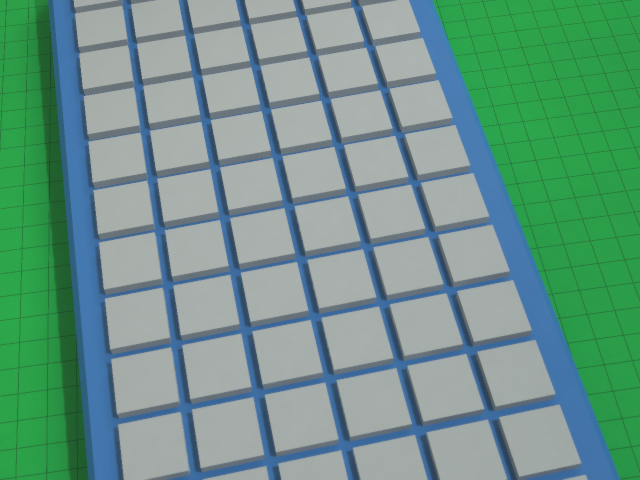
(1) What's the camera depth reading for point (88,135) (meters)?
Solution: approximately 0.309 meters
(2) Which is farther from the spot the photo was taken from, point (8,192) or point (176,390)?
Solution: point (8,192)
(3) Point (186,387) — depth (meters)?
Solution: approximately 0.263 meters
(4) 0.21 meters — is point (604,195) closer than that to the camera?
Solution: no
(5) Which is nearest the camera out of point (433,205) and point (264,9)?
Solution: point (433,205)
